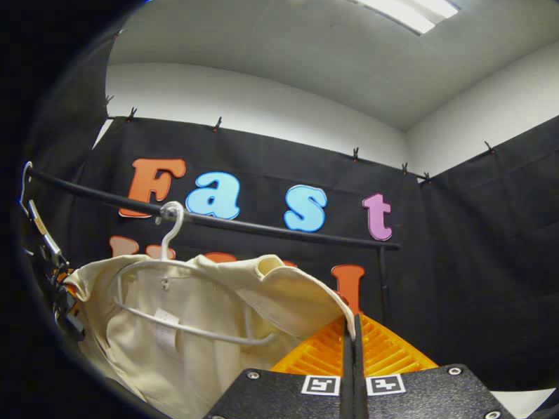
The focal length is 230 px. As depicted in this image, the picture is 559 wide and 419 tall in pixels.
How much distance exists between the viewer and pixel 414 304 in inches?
38.89

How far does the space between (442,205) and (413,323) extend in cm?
92.4

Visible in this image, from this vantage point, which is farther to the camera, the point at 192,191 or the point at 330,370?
the point at 192,191

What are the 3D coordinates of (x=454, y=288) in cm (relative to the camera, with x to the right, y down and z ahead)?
(98.9, 55.3, 94.3)

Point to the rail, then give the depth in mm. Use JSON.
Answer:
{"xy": [234, 224], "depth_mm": 377}

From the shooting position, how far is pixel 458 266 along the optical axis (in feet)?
3.194

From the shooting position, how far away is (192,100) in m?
1.749

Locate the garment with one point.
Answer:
[206,304]

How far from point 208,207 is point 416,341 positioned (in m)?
1.346

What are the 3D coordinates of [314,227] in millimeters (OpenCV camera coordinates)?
(166, 100, 1067)

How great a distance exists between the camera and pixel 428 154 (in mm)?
1923

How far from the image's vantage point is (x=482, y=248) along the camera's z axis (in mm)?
860

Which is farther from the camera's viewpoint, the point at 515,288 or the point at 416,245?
the point at 416,245

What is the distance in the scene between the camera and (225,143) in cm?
118.7

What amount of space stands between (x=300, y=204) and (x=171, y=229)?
628 mm

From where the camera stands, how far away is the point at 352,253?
1.019m

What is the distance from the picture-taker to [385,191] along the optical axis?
4.307ft

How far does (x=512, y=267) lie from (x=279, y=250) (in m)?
1.198
